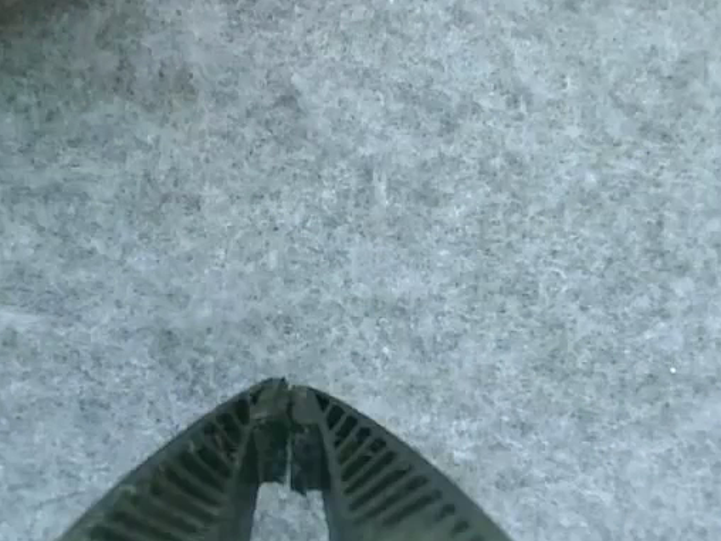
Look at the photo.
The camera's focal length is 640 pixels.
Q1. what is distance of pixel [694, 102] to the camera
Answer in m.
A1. 0.146 metres, roughly.

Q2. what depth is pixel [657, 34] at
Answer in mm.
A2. It's 148 millimetres away.

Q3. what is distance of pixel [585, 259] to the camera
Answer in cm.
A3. I'd say 14.0 centimetres.

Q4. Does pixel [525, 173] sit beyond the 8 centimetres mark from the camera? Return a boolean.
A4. true

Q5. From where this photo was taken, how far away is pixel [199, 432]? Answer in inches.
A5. The camera is 4.2 inches from pixel [199, 432].

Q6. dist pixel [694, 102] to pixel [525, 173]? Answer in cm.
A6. Roughly 4.2 centimetres in a straight line.

